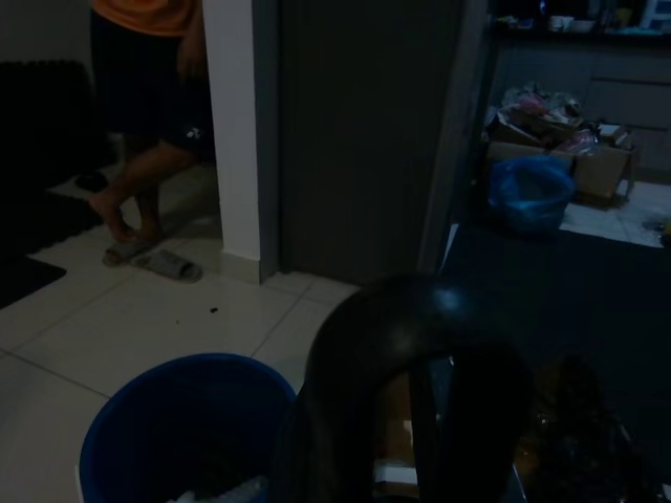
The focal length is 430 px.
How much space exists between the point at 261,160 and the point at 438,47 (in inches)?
21.38

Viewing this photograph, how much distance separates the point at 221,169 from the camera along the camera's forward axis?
4.008 ft

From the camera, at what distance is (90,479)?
0.51 meters

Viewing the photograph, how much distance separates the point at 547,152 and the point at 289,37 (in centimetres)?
120.3

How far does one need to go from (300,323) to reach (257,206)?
1.187 feet

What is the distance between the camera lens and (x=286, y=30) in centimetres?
108.2

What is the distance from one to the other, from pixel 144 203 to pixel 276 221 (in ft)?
1.65

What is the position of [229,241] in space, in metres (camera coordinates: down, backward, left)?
(-0.028, -1.342, 0.344)

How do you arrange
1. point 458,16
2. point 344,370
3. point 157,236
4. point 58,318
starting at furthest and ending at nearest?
1. point 157,236
2. point 58,318
3. point 458,16
4. point 344,370

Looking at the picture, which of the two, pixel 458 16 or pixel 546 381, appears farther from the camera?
pixel 458 16

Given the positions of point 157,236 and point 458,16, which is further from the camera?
point 157,236

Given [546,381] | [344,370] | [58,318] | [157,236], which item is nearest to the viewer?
[344,370]

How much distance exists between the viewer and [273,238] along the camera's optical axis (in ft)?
4.48

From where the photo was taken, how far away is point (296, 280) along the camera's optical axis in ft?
4.60

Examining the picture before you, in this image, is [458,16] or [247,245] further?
[247,245]

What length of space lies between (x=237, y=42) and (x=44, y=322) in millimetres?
923

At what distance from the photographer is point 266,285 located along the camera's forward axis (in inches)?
53.98

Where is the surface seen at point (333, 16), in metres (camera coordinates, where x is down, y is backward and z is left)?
(-0.573, -1.026, 0.007)

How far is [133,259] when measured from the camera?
1.45m

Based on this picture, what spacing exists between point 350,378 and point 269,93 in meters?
1.17

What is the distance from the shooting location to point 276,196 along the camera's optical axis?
1312mm

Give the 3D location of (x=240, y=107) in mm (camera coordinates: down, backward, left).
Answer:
(-375, -1103, 253)

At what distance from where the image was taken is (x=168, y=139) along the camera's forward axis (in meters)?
1.24
